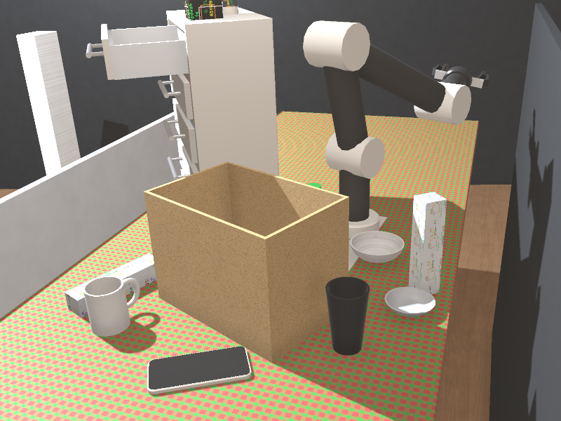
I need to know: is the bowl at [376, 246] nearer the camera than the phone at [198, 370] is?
no
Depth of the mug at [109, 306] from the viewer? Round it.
roughly 0.98 m
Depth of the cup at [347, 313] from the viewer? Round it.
roughly 0.88 m
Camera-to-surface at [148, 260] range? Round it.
roughly 1.16 m
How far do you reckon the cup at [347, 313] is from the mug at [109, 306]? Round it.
roughly 0.40 m
